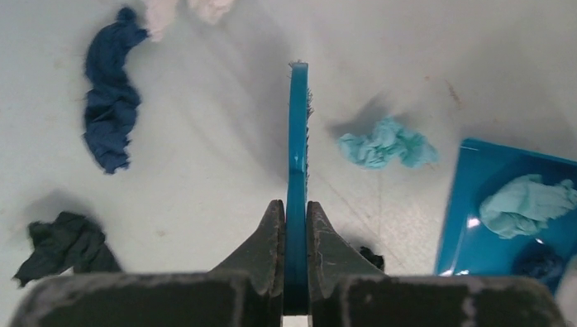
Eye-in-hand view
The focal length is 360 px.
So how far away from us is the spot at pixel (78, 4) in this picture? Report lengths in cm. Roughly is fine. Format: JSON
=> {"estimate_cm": 23}
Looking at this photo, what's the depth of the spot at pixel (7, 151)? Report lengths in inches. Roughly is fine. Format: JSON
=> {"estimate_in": 10}
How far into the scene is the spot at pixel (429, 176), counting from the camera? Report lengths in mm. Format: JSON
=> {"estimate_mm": 268}
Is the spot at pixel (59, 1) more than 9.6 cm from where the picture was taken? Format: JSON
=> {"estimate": true}
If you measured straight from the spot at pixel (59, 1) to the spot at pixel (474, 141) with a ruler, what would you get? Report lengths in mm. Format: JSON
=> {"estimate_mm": 299}
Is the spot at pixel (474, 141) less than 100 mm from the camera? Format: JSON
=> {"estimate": false}
